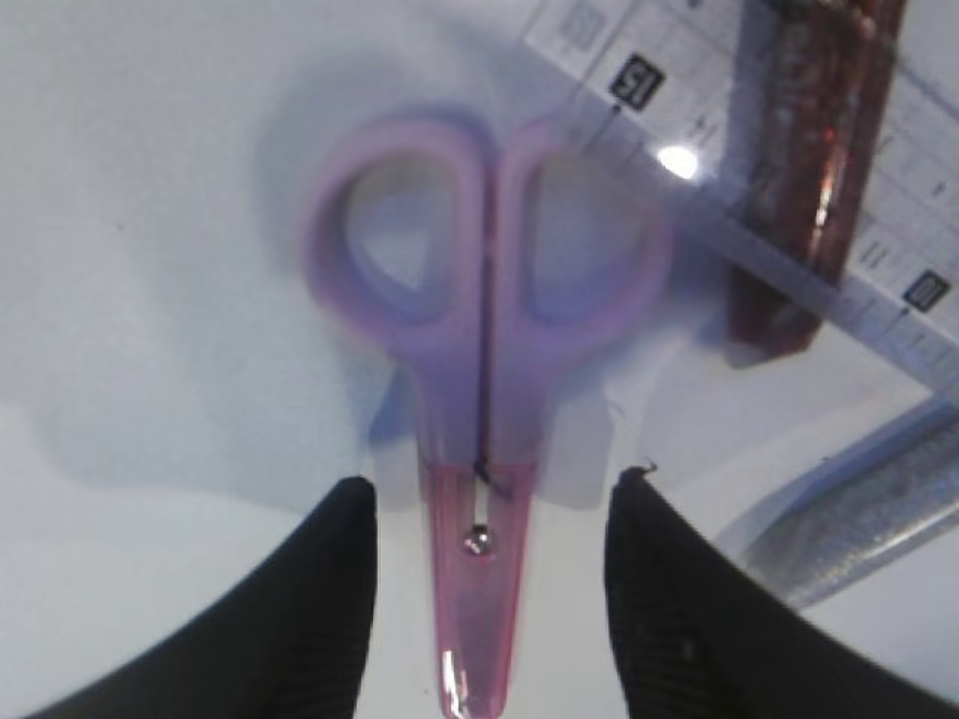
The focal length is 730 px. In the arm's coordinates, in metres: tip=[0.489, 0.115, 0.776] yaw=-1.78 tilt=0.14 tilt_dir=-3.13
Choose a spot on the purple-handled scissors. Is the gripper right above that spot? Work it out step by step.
Purple-handled scissors: pixel (483, 376)
Spot straight below the gripper: (493, 503)
Gap right in the picture ≈ -0.002 m
Gap up in the picture ≈ 0.025 m
Picture right, in the arm's axes = (cos(yaw), sin(yaw)) = (cos(-1.78), sin(-1.78)) = (-0.208, -0.978)
Picture up, in the arm's axes = (-sin(yaw), cos(yaw)) = (0.978, -0.208)
Move = gap right × picture right + gap up × picture up = -0.002 × (-0.208, -0.978) + 0.025 × (0.978, -0.208) = (0.025, -0.003) m
Target = tip + move = (0.489, 0.115) + (0.025, -0.003) = (0.514, 0.112) m
Length of the move = √(0.025² + (-0.003)²) = 0.025 m
Lined up (within 0.02 m)? 0.025 ≥ 0.02, so no
